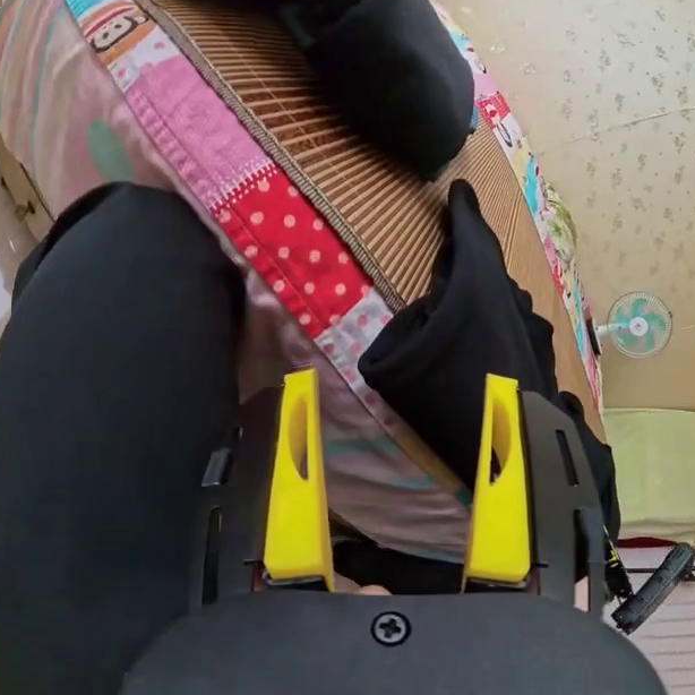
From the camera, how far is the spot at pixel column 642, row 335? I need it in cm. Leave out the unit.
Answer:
105.1
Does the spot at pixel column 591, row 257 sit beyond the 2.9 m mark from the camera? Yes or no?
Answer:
No
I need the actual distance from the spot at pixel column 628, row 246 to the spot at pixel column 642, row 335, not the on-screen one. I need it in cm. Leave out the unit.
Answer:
44.2
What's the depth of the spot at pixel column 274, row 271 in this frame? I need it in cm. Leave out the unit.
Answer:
19.2
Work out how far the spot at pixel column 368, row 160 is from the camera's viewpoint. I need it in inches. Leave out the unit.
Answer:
10.0
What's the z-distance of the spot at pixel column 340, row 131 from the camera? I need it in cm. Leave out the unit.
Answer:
24.1
